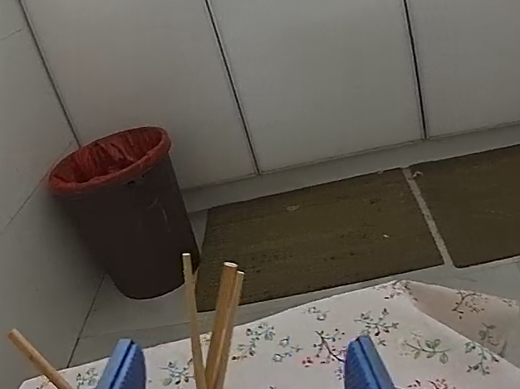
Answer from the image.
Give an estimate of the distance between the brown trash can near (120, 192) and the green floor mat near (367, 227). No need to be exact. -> approx 50 cm
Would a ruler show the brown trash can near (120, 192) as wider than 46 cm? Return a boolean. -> false
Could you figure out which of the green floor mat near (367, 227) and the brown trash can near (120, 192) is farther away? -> The green floor mat is further.
